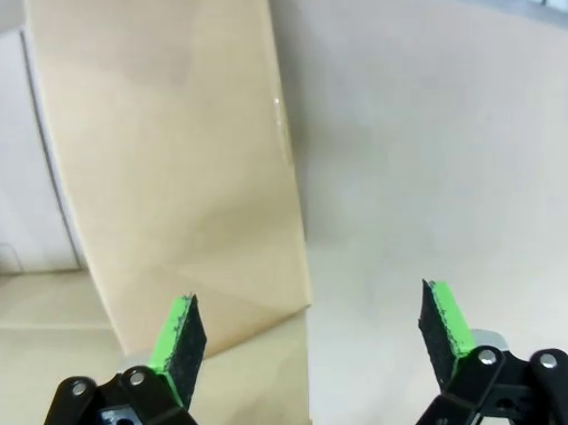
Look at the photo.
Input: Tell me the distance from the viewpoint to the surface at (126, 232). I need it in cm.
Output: Its depth is about 19 cm.
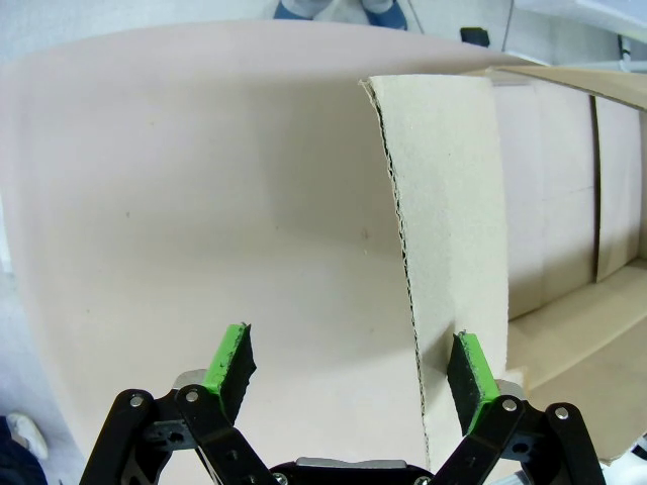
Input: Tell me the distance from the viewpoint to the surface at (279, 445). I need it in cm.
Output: Its depth is about 35 cm.
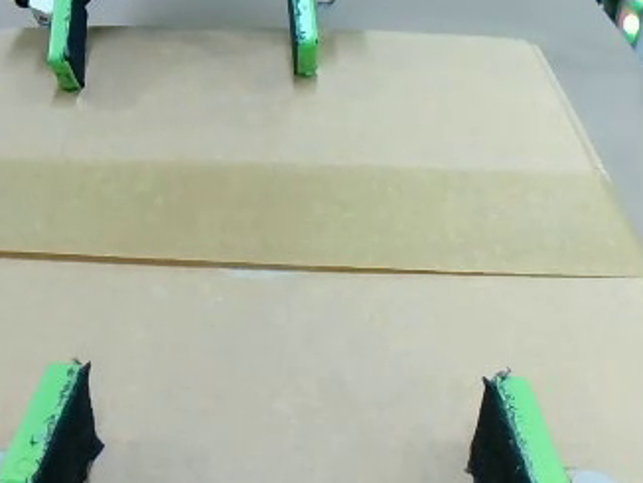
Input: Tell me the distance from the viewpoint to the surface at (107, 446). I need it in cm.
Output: Its depth is about 15 cm.
